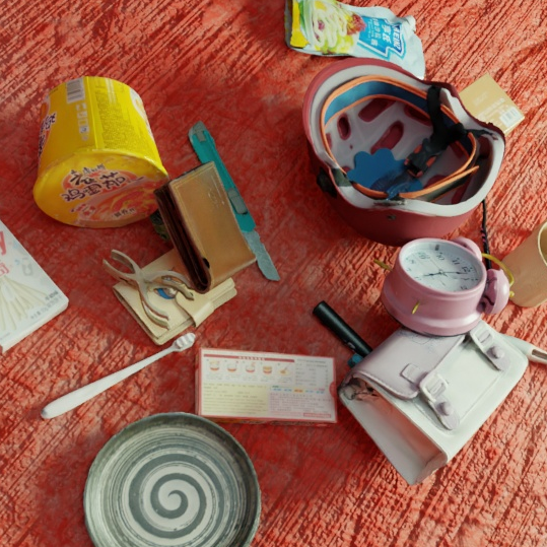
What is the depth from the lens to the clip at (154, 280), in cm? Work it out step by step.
Edges: (103, 262), (169, 319)
Actual size across the line of sight ≈ 9.3 cm
Size in the image = √((169 - 103)² + (319 - 262)²) = 87 px
Focal length ≈ 930 px
Distance from the camera = focal length × actual size / size in the image = 930 × 9.3 / 87 = 99.4 cm
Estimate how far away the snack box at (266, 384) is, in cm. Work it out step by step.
Edges: (195, 384), (333, 392)
Actual size across the line of sight ≈ 15.1 cm
Size in the image = √((333 - 195)² + (392 - 384)²) = 138 px
Distance from the camera = focal length × actual size / size in the image = 930 × 15.1 / 138 = 101.8 cm
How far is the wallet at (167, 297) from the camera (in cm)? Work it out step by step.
Edges: (113, 289), (237, 289)
Actual size across the line of sight ≈ 13.6 cm
Size in the image = 237 - 113 = 124 px
Distance from the camera = focal length × actual size / size in the image = 930 × 13.6 / 124 = 102.0 cm
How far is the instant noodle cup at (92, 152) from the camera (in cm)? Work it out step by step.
Edges: (100, 76), (100, 228)
Actual size across the line of sight ≈ 16.0 cm
Size in the image = 228 - 76 = 152 px
Distance from the camera = focal length × actual size / size in the image = 930 × 16.0 / 152 = 97.9 cm
